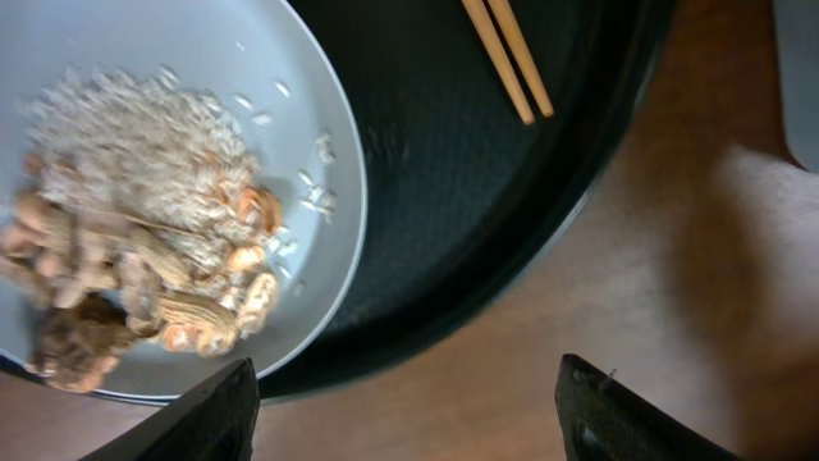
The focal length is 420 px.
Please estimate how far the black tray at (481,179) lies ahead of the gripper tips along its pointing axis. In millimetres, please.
95

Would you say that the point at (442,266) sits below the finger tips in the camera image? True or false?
false

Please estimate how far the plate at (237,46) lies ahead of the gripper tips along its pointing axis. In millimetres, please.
98

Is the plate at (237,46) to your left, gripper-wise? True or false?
true

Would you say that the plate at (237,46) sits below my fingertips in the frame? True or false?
false

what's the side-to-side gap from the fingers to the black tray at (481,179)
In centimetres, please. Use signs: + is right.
+3.0

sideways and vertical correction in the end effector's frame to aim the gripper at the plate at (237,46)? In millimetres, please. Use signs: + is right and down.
(-64, -66)

